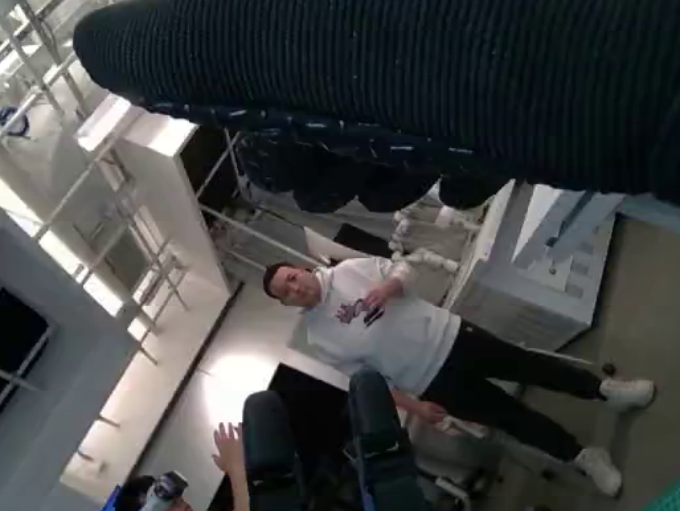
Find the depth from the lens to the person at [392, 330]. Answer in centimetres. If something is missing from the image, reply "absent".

about 154.1 cm

